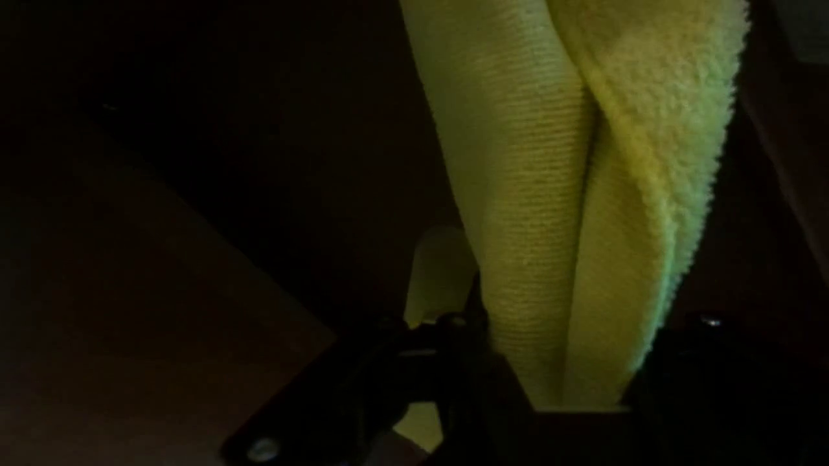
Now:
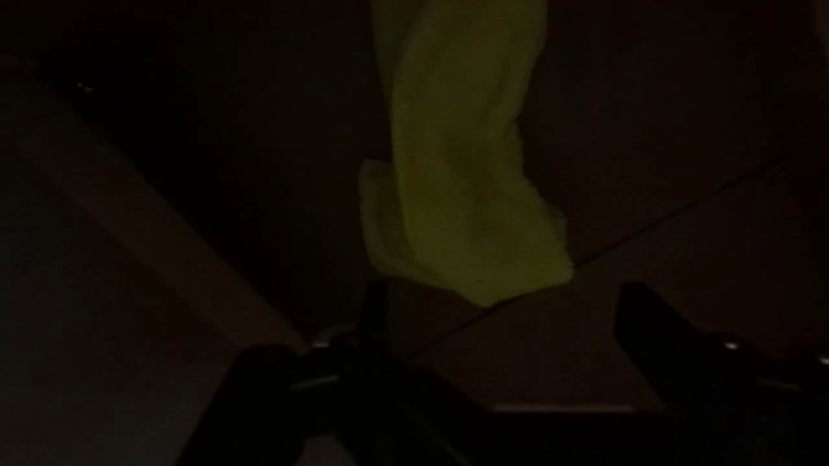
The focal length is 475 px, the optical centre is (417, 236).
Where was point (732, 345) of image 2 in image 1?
on the gripper
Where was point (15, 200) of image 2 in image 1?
[72, 208]
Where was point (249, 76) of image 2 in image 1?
[248, 85]
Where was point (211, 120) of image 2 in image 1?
[218, 124]
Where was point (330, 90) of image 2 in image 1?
[318, 93]
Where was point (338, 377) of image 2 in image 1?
on the gripper
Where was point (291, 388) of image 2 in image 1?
on the gripper
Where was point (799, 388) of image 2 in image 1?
on the gripper
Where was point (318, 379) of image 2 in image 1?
on the gripper
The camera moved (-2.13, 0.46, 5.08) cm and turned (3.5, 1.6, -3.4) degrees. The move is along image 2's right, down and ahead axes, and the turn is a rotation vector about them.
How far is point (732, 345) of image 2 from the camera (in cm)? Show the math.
Same point in image 1: it moves with the camera, so can't triangulate
Depth by eye ≈ 11.8 cm
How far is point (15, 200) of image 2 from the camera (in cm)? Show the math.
Same point in image 1: (72, 208)
Lens distortion: small
Without the rotation = (72, 208) rotated by (-3.5, -1.6, 3.4) degrees = (54, 216)
Parallax in x = 54 − 15 = 39 px
Pixels from centre = 54 − 417 = -363 px
Depth = (focal length × move right − pixels from centre × move ahead) ÷ parallax = (475 × (-2.13) − (-363) × 5.08) ÷ 39 = (-1011.75 − (-1844.04)) ÷ 39 = 832.29 ÷ 39 = 21.3 cm
